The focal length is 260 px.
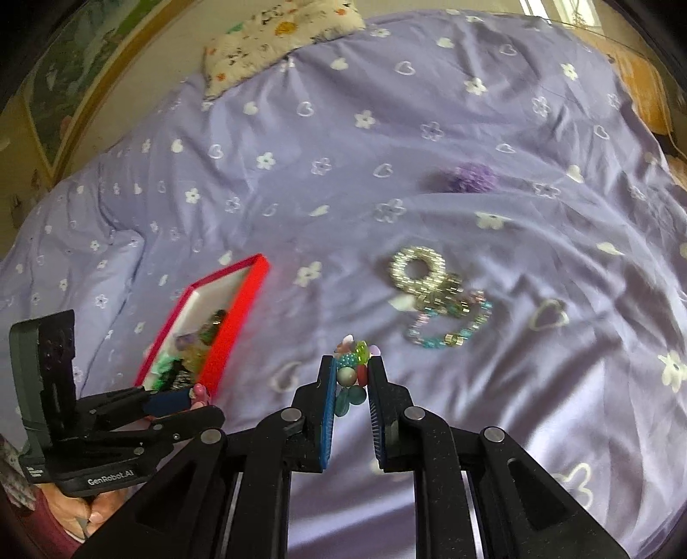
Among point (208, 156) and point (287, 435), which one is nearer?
point (287, 435)

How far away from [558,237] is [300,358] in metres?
0.30

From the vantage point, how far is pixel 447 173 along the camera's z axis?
1.263 ft

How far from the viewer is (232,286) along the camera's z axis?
1.396ft

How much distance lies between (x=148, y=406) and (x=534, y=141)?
2.188ft

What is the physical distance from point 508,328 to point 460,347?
4.4 centimetres

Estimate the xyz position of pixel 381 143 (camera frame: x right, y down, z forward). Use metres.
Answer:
(0.066, -0.309, 0.474)

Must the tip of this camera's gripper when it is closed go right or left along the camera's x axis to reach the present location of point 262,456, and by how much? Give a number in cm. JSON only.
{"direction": "left", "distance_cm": 2.4}

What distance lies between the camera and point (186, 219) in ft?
2.00

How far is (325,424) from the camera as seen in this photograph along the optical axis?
76 millimetres

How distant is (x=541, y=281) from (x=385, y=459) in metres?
0.23

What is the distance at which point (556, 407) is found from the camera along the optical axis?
4.81 inches

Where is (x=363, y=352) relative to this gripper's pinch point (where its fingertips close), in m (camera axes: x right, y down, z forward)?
(0.006, -0.010, -0.008)

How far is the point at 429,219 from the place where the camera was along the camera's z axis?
12.37 inches

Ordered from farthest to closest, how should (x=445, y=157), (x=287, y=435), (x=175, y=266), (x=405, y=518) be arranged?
(x=175, y=266), (x=445, y=157), (x=405, y=518), (x=287, y=435)

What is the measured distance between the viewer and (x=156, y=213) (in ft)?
2.09

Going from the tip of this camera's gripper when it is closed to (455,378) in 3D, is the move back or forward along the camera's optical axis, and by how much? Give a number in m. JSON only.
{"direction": "forward", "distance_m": 0.050}

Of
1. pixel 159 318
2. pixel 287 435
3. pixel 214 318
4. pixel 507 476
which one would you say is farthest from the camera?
pixel 159 318

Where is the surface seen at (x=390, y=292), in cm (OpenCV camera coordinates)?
(4.3, -0.3, 27.0)

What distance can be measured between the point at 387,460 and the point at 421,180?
0.42 meters

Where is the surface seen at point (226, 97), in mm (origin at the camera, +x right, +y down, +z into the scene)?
(-310, -502, 478)

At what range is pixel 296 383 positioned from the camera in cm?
23.1

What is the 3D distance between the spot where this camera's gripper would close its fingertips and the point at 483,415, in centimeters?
10.3

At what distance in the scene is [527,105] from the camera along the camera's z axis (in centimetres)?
31.9

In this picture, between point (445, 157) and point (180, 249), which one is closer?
point (445, 157)

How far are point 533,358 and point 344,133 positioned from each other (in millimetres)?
534

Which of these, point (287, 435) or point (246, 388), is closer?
point (287, 435)
